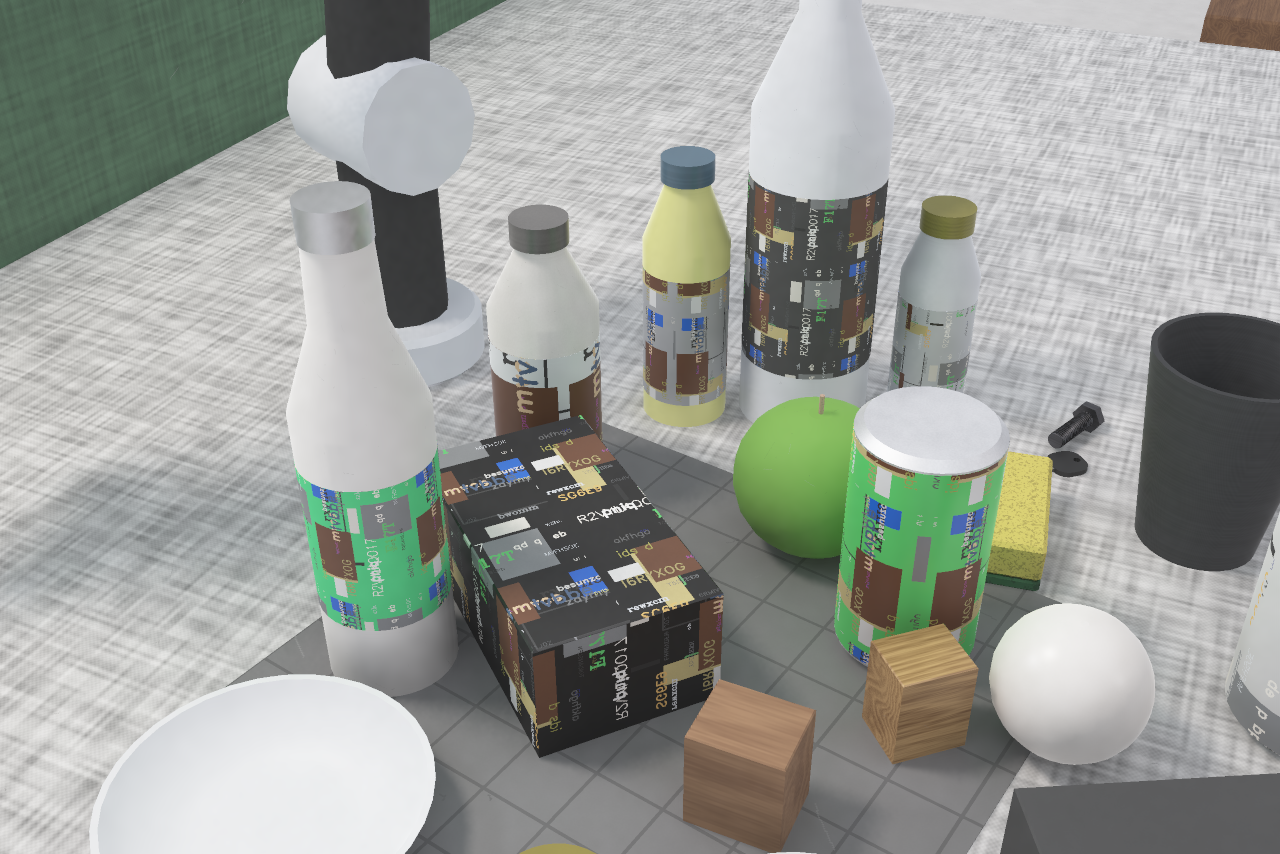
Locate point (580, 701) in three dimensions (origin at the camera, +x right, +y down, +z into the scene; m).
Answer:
(-0.025, 0.117, 0.570)

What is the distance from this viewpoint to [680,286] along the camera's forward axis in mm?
745

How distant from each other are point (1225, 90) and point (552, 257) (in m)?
0.892

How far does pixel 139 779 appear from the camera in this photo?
0.546 meters

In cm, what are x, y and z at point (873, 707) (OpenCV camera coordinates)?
(10.1, 12.2, 58.2)

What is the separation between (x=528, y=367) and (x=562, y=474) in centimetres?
6.3

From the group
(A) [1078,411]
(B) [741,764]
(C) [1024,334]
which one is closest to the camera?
(B) [741,764]

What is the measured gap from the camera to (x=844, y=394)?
2.544 feet

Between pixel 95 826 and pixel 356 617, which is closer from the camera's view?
pixel 95 826

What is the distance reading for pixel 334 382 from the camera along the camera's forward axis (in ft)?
1.731

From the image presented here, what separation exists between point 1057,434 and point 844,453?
18.3 centimetres

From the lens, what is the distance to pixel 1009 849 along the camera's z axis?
52.2cm

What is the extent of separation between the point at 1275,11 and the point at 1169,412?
178.3cm

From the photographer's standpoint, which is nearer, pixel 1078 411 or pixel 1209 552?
pixel 1209 552

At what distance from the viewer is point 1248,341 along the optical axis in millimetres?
682

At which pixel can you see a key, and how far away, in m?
(1068, 464), 0.756 m

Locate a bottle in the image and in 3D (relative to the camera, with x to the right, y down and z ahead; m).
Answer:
(543, 328), at (-0.048, -0.049, 0.665)

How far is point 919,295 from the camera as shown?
74.9 cm

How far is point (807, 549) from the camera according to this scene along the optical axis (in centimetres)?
66.3
